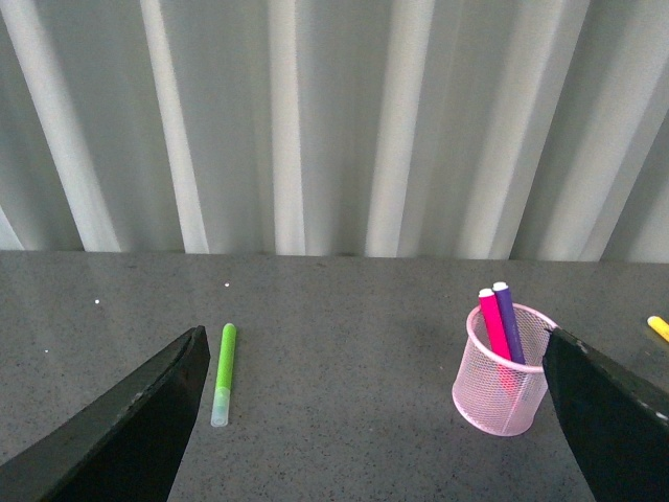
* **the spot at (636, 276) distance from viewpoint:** 0.66 m
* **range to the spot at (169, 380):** 0.08 m
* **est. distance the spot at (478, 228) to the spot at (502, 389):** 0.36 m
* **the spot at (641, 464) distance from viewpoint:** 0.07 m
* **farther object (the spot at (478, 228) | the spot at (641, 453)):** the spot at (478, 228)
